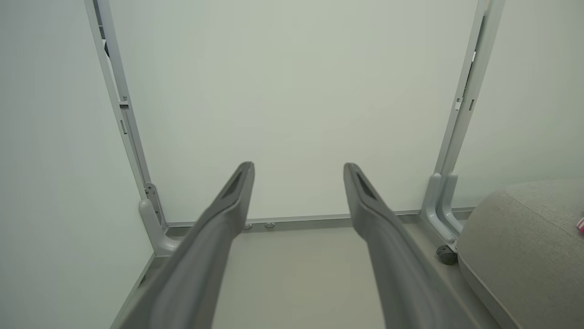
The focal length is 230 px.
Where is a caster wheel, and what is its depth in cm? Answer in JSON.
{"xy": [447, 255], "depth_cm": 69.6}
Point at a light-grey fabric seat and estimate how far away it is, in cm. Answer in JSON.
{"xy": [522, 238], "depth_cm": 43.2}
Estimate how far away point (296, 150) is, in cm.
68.7
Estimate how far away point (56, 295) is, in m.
0.33
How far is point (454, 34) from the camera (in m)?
0.60
